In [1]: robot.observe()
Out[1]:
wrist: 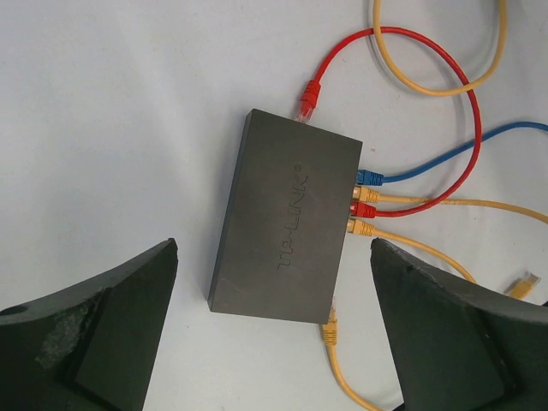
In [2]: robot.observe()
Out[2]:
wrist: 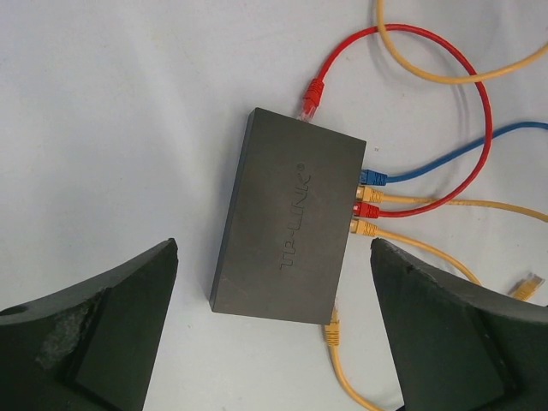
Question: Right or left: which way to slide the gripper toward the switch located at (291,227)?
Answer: right

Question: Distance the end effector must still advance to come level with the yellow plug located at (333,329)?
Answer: 0.9 inches

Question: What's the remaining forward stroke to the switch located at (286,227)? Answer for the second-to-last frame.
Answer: 2.9 inches

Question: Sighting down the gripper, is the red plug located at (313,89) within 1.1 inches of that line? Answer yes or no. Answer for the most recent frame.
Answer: no

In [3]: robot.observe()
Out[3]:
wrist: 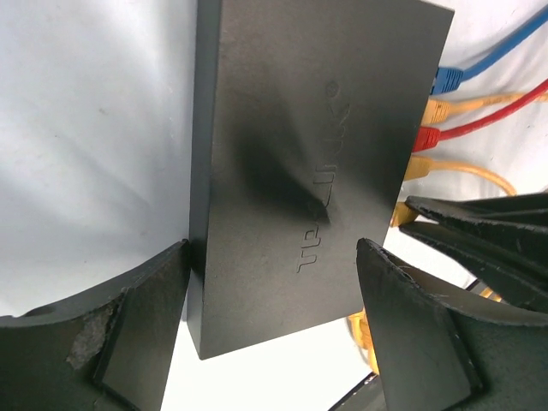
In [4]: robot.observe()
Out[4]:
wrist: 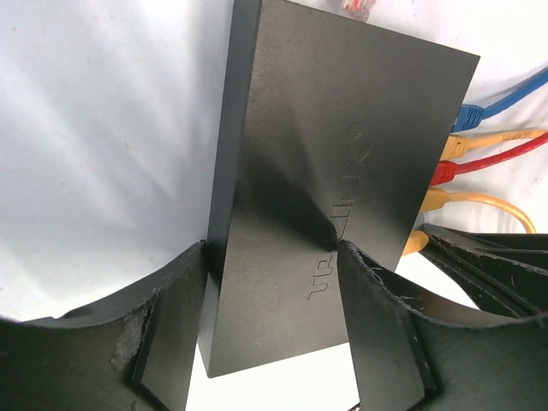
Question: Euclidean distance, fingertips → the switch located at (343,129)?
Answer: 2.3 inches

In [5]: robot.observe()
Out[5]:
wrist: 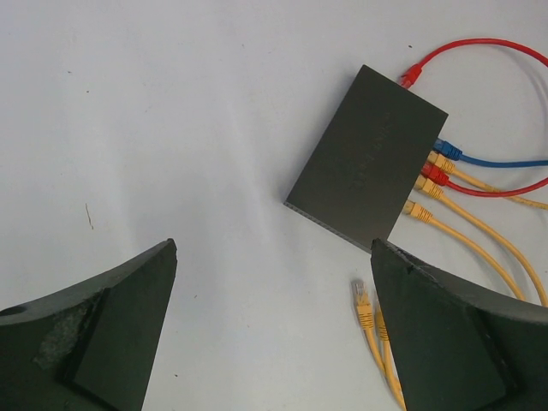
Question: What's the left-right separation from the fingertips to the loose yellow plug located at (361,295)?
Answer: 3.2 inches to the right

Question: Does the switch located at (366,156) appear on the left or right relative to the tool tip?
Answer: right

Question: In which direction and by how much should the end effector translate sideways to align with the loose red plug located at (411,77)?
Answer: 5.6 inches to the right

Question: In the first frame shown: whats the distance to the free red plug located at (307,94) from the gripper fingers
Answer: 7.0 inches

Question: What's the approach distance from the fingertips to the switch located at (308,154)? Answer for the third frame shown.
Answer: 0.7 inches

